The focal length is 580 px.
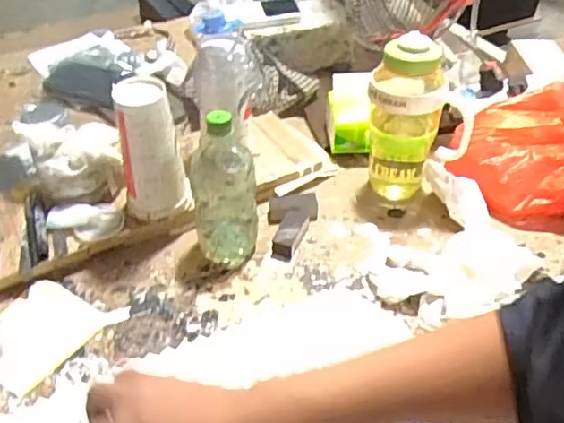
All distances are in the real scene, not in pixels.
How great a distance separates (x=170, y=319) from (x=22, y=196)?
0.923 ft

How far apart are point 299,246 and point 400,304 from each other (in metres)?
0.157

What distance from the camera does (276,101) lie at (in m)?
0.953

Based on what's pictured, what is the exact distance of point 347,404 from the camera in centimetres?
37.6

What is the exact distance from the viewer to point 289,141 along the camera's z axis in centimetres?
88.9

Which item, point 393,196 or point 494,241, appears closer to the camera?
point 494,241

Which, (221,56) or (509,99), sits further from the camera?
(509,99)

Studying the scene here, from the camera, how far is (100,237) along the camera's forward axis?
741 mm

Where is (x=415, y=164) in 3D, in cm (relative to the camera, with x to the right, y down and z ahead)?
(18.9, -6.6, 82.2)

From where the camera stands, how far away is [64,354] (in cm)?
65.1

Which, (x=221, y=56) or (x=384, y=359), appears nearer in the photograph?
(x=384, y=359)

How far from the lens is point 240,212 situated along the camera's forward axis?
71.0 centimetres

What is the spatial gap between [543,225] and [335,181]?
29.4cm

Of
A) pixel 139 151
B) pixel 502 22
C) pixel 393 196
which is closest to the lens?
pixel 139 151

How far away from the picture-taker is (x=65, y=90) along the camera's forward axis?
990 millimetres

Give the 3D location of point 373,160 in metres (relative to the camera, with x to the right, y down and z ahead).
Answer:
(0.132, -0.073, 0.841)

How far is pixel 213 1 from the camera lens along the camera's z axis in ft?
3.449

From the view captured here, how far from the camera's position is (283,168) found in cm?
84.0

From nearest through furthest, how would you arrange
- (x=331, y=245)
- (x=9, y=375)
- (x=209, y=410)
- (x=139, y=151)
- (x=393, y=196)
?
(x=209, y=410)
(x=9, y=375)
(x=139, y=151)
(x=331, y=245)
(x=393, y=196)

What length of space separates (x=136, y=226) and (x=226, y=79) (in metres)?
0.223

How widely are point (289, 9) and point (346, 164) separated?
0.331 metres

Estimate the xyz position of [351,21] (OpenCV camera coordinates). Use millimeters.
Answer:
(120, -326, 1004)

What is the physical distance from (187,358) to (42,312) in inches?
9.62
